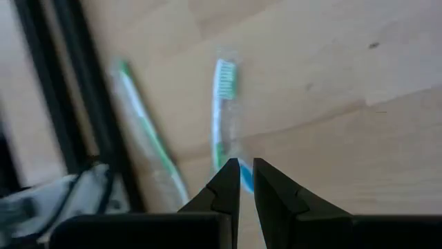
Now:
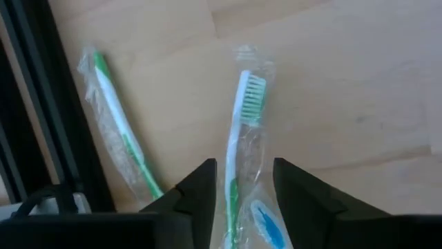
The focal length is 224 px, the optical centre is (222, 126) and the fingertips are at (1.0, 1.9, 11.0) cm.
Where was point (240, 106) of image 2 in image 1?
[218, 85]
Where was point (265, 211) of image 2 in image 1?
[244, 165]
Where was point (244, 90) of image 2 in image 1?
[219, 73]
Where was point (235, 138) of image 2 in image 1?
[217, 110]
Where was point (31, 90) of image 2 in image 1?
[78, 87]
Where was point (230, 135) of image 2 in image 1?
[213, 107]
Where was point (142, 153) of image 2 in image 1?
[155, 131]
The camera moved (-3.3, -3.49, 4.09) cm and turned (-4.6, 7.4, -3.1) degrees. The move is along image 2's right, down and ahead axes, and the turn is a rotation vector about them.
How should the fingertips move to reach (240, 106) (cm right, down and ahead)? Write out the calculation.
Match in image 1: (218, 85)
Lens distortion: small
With the camera's turn undone = (218, 85) rotated by (4.6, -7.4, 3.1) degrees = (191, 65)
Shift in x = 191 − 240 = -49 px
Pixels from centre = 191 − 222 = -31 px
Depth = (focal length × move right − pixels from centre × move ahead) ÷ shift = (224 × (-3.3) − (-31) × 4.09) ÷ (-49) = (-739.2 − (-126.79)) ÷ (-49) = -612.41 ÷ (-49) = 12.5 cm
Right of the camera = (x − centre x) × depth ÷ focal length = (240 − 222) × 12.5 ÷ 224 = 1.0 cm
Down from the camera = (y − centre y) × depth ÷ focal length = (106 − 126) × 12.5 ÷ 224 = -1.1 cm
Offset = (right, down, depth) − fingertips = (1.0, -1.1, 12.5) − (1.0, 1.9, 11.0) = (0.0, -3.0, 1.5) cm
Between the fingers? no
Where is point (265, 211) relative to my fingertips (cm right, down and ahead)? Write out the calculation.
Match in image 1: (244, 165)
Lens distortion: small
With the camera's turn undone = (244, 165) rotated by (4.6, -7.4, 3.1) degrees = (213, 147)
Shift in y = 147 − 211 = -64 px
Pixels from centre = 147 − 126 = 21 px
Depth = (focal length × move down − pixels from centre × move ahead) ÷ shift = (224 × (-3.49) − 21 × 4.09) ÷ (-64) = (-781.76 − 85.89) ÷ (-64) = -867.65 ÷ (-64) = 13.6 cm
Right of the camera = (x − centre x) × depth ÷ focal length = (265 − 222) × 13.6 ÷ 224 = 2.6 cm
Down from the camera = (y − centre y) × depth ÷ focal length = (211 − 126) × 13.6 ÷ 224 = 5.2 cm
Offset = (right, down, depth) − fingertips = (2.6, 5.2, 13.6) − (1.0, 1.9, 11.0) = (1.6, 3.3, 2.6) cm
Between the fingers? no
